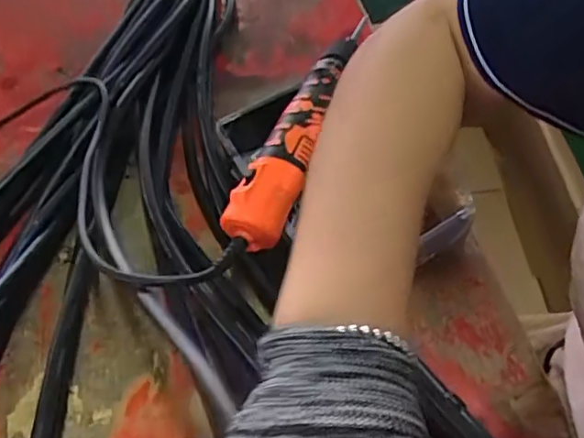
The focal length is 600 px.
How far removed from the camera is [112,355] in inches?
18.16

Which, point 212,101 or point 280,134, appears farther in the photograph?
point 212,101

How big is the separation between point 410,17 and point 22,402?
0.37 m

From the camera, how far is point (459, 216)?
44.5cm

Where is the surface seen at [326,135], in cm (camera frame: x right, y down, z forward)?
(1.7, -4.1, 29.7)

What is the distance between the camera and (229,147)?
0.51 m

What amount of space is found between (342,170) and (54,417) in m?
0.27

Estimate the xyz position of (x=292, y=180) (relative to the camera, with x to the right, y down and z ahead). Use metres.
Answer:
(0.001, -0.028, 0.448)

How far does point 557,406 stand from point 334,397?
280 millimetres

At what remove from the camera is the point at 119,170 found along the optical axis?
0.57m

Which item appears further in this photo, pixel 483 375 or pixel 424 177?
pixel 483 375

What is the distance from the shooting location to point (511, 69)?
0.29 meters

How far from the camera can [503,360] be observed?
0.44 m

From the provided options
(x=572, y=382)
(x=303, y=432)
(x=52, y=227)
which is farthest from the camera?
(x=52, y=227)

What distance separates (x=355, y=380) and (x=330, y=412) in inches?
0.61

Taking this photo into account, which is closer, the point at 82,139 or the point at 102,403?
the point at 102,403

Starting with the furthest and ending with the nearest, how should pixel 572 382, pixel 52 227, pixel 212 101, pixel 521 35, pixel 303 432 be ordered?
pixel 212 101
pixel 52 227
pixel 572 382
pixel 521 35
pixel 303 432

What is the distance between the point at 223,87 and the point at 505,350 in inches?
14.44

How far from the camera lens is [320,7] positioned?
0.72 meters

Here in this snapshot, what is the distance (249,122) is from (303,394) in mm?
368

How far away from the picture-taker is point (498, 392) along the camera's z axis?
41.9cm

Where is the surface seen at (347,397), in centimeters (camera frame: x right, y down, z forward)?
(1.9, 6.1, 20.5)

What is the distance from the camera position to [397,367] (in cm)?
21.9
